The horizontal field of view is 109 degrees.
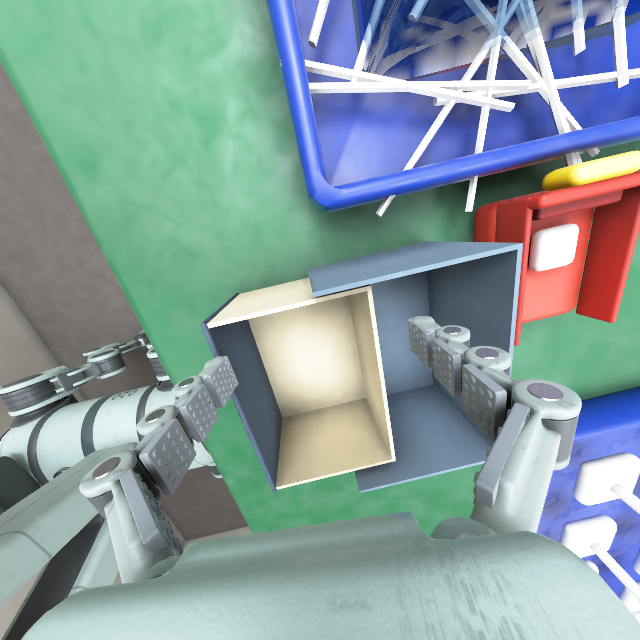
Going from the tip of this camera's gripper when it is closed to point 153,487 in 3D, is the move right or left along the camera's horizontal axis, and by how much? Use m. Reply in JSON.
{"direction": "left", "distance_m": 0.062}

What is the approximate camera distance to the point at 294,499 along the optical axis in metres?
0.355

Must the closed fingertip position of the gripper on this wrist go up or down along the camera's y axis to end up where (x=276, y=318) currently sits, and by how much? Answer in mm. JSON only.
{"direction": "up", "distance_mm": 23}

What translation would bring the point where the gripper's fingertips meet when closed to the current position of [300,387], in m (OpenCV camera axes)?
(-0.023, 0.061, 0.130)

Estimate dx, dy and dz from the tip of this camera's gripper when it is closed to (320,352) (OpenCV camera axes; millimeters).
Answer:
(1, 17, 116)

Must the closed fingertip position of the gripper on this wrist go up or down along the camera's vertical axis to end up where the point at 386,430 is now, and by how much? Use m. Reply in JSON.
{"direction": "down", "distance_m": 0.078}

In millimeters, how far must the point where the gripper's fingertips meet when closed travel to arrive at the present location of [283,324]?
109

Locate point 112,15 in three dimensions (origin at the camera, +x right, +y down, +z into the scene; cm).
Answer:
(-15.2, -22.3, 16.7)

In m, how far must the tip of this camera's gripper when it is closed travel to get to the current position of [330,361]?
0.125

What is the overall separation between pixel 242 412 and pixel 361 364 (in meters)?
0.140

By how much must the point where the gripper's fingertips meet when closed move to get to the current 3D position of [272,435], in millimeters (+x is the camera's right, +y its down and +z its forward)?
(-48, 98, 86)

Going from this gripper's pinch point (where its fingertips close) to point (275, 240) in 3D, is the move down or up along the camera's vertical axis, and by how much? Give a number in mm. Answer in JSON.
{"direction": "up", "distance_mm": 100}

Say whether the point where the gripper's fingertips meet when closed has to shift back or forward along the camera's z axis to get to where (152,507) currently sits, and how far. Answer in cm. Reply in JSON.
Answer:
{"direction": "back", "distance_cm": 8.4}

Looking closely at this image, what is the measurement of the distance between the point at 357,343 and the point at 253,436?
0.137 metres

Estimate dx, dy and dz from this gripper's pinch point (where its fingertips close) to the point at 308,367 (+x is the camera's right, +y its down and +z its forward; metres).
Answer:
(-0.013, 0.035, 0.121)

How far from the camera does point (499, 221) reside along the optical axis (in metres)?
0.202

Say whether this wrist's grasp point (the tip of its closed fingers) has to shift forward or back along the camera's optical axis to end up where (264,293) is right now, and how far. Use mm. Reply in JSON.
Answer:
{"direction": "forward", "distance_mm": 61}

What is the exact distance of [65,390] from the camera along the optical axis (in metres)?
0.626

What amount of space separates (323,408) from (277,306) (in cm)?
18.5

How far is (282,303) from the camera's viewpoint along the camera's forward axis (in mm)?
160
